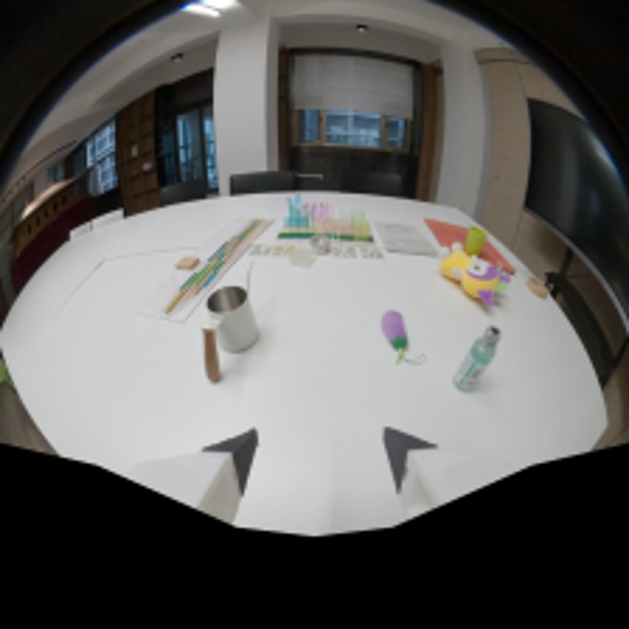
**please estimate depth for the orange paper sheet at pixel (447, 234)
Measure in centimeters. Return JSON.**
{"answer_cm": 83.6}

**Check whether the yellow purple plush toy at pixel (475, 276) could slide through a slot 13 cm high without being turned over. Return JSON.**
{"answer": true}

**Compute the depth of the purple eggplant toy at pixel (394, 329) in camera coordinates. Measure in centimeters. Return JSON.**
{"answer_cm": 40.1}

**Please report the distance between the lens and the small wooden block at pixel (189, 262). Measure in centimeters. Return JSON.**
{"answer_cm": 61.5}

